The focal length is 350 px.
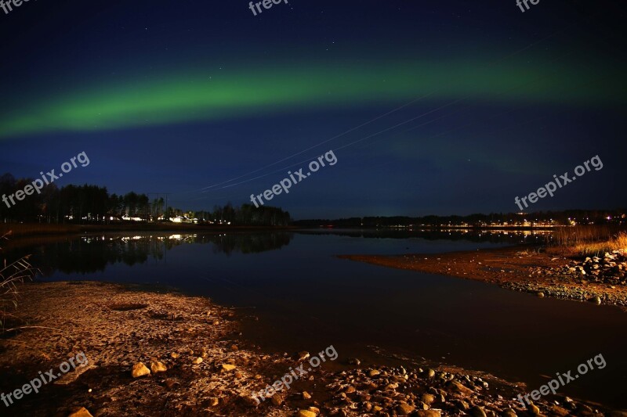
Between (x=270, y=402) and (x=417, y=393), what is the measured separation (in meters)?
2.59

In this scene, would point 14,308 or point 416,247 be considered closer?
point 14,308

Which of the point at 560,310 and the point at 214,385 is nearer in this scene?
the point at 214,385

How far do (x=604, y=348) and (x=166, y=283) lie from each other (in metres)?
17.7

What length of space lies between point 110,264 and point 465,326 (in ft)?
79.6

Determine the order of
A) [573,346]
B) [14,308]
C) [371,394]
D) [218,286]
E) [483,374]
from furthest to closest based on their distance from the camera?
1. [218,286]
2. [14,308]
3. [573,346]
4. [483,374]
5. [371,394]

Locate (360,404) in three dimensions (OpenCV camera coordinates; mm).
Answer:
(773, 3205, 5660)

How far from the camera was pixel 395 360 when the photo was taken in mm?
7957

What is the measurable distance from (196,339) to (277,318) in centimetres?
323

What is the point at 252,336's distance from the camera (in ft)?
30.9

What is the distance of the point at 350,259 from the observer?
100 ft

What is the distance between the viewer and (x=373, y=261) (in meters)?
28.2

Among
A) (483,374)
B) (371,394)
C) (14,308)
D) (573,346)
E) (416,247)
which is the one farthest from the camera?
(416,247)

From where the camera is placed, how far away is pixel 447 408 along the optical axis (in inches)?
222

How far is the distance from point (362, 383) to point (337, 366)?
1118mm

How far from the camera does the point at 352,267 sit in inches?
998

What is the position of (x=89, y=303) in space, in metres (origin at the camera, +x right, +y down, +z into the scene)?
(-7.99, 3.38, 12.40)

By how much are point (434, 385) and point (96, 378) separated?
633 cm

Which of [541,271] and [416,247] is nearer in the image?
[541,271]

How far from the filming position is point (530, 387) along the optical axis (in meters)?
6.70

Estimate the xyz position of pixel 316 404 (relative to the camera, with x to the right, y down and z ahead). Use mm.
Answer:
(45, 3231, 5707)

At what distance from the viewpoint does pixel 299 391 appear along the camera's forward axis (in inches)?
244

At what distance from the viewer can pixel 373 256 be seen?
3278 cm
